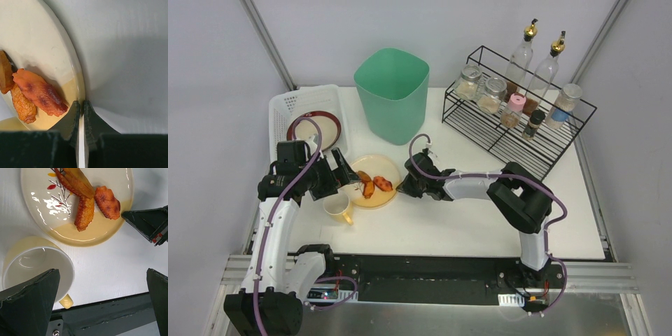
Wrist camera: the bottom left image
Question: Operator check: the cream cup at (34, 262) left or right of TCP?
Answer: Aligning the TCP with the cream cup at (34, 262) requires a shift to the left.

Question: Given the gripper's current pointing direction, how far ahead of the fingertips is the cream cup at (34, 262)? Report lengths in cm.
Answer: The fingertips would draw even with the cream cup at (34, 262) after a forward move of 7.9 cm.

